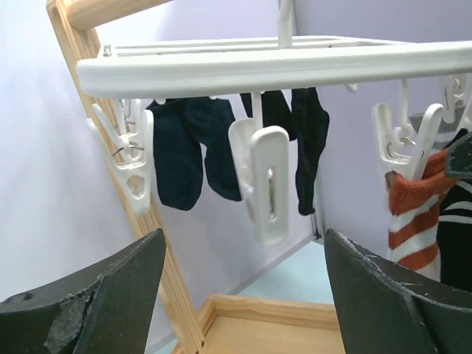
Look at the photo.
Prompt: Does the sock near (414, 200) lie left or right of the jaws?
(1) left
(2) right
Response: (2) right

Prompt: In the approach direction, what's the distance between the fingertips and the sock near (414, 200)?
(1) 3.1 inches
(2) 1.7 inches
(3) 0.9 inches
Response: (3) 0.9 inches

